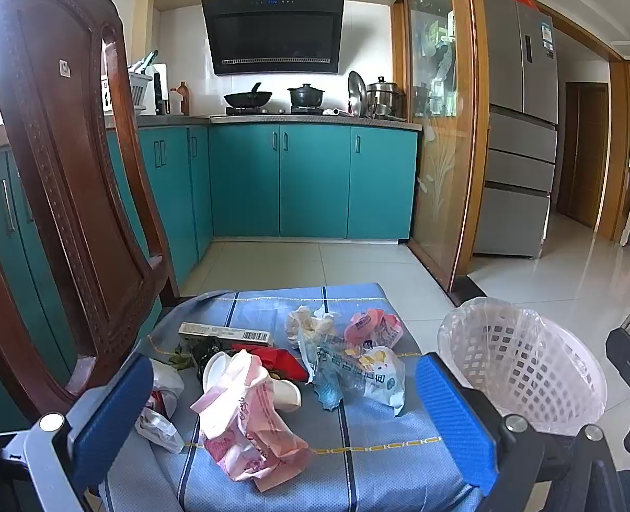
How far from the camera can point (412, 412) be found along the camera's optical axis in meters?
0.33

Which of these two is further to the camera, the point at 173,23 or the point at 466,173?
the point at 173,23

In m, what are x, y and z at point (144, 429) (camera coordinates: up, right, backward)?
(-0.179, -0.172, -0.262)

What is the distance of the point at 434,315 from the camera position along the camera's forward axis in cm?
133.4

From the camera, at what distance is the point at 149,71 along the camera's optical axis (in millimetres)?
998

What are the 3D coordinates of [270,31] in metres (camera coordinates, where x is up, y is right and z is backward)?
(1.479, -0.254, -1.726)

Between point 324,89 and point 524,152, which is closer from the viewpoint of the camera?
point 524,152

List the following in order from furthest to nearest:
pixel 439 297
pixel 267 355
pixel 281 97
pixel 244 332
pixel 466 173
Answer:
pixel 281 97 → pixel 439 297 → pixel 466 173 → pixel 244 332 → pixel 267 355

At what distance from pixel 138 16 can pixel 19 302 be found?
80.76 inches

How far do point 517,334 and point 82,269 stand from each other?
630mm

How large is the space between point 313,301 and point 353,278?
106.3 cm

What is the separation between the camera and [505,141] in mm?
1656

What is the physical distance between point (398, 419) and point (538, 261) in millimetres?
2324

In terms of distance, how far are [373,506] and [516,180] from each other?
210.5 centimetres

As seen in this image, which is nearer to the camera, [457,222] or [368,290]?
[368,290]

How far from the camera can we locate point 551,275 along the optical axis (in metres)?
1.78

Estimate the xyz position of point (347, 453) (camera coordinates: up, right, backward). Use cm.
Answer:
(-20.1, 3.8, -28.4)

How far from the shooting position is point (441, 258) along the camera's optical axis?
1.60 m

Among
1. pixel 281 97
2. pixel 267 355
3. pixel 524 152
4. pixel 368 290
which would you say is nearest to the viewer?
pixel 267 355

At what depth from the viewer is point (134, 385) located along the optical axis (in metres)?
0.09

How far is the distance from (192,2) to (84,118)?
7.612 feet

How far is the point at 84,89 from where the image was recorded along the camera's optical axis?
0.29m

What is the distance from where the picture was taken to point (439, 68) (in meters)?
1.47
